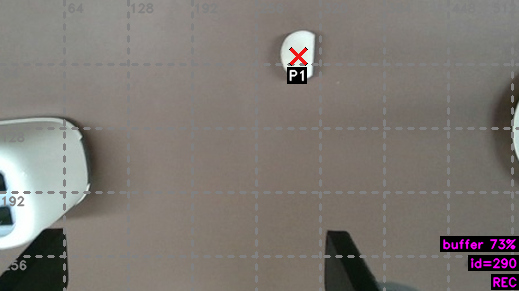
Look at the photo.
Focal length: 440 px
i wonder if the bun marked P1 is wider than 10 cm No.
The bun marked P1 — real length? Approximately 6.5 cm.
